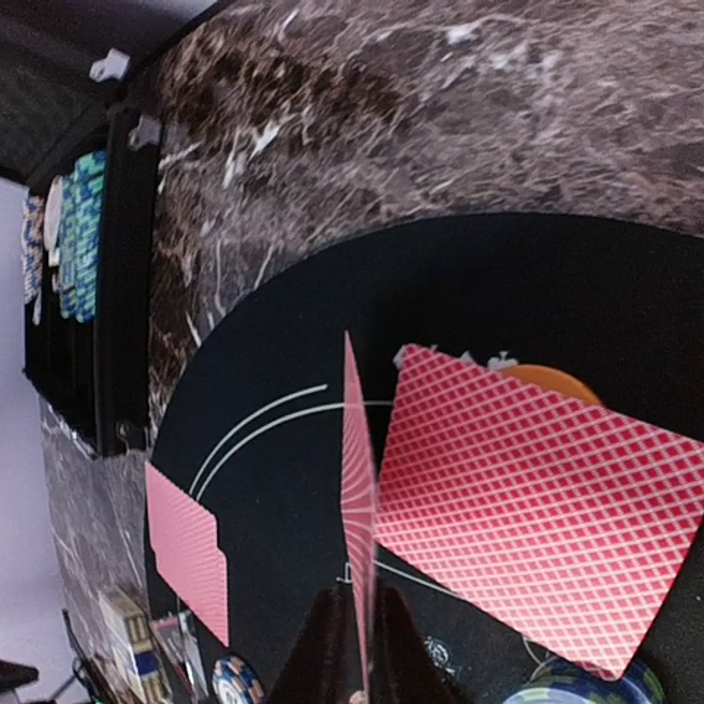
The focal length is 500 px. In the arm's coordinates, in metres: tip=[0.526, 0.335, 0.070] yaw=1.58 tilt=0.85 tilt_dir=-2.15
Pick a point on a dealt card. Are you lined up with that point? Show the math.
Dealt card: pixel (547, 506)
Spot straight below the gripper: (473, 545)
Error right in the image ≈ 0.021 m
Error up in the image ≈ 0.015 m
Image right, in the arm's axes = (cos(yaw), sin(yaw)) = (cos(1.58), sin(1.58)) = (-0.009, 1.000)
Image up, in the arm's axes = (-sin(yaw), cos(yaw)) = (-1.000, -0.009)
Move = error right · image right + error up · image up = 0.021 · (-0.009, 1.000) + 0.015 · (-1.000, -0.009) = (-0.015, 0.021) m
Target = tip + move = (0.526, 0.335) + (-0.015, 0.021) = (0.511, 0.356) m
Length of the move = √((-0.015)² + 0.021²) = 0.026 m
Lined up (within 0.02 m)? 0.026 ≥ 0.02, so no
